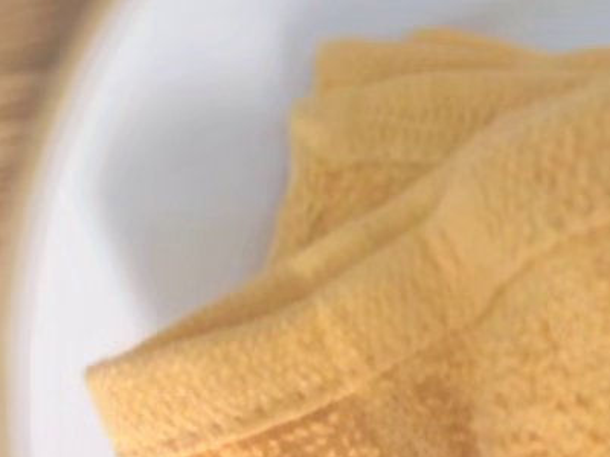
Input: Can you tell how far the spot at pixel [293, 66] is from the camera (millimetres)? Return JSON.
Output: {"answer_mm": 178}
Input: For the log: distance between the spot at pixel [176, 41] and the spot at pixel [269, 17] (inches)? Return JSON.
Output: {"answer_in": 0.7}
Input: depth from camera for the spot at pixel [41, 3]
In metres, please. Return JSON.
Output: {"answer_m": 0.193}
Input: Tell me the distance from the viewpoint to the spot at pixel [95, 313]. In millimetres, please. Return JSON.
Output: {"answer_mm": 175}
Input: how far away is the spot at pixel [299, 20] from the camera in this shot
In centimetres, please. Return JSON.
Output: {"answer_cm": 17.8}
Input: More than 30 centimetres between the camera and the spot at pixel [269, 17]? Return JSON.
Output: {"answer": false}
